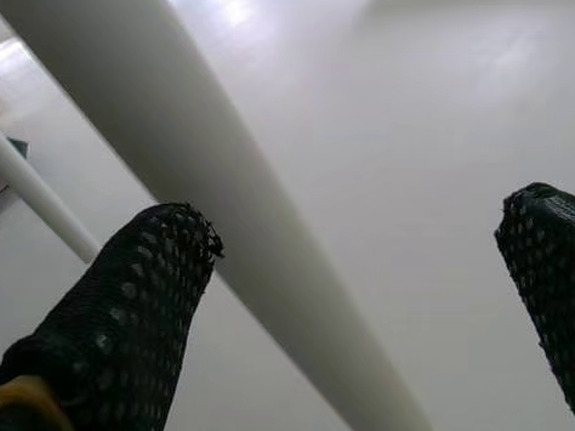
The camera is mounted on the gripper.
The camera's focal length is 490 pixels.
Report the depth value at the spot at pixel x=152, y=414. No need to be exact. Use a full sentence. The camera sees the spot at pixel x=152, y=414 at a depth of 7 cm.
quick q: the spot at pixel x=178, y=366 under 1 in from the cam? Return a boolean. false
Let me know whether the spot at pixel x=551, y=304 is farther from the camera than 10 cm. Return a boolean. false
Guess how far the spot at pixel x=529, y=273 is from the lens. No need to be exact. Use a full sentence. The distance between the lens and the spot at pixel x=529, y=273 is 9 cm.
